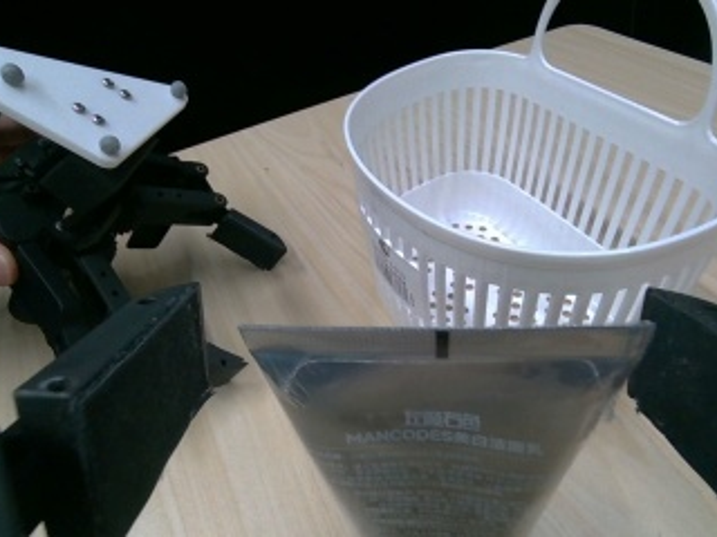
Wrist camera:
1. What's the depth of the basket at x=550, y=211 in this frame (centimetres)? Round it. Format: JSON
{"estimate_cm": 26}
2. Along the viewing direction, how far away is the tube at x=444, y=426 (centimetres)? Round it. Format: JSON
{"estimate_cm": 9}
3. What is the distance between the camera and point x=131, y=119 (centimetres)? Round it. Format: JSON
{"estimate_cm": 19}
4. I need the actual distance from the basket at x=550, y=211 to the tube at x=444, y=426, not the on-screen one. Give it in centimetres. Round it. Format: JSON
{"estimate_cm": 21}
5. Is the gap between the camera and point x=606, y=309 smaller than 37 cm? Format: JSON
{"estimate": true}
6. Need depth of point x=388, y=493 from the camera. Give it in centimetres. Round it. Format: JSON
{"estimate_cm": 10}
